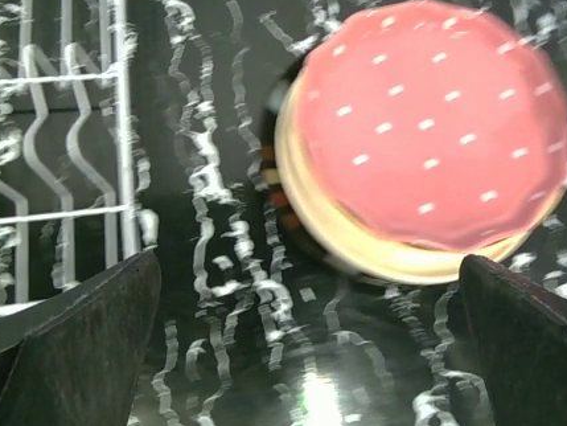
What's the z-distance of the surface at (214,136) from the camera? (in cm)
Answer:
42.8 centimeters.
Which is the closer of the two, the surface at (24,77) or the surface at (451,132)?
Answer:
The surface at (451,132).
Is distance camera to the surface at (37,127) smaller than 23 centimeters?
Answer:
No.
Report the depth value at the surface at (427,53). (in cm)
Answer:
37.8 centimeters.
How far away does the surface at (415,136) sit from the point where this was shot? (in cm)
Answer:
35.9 centimeters.
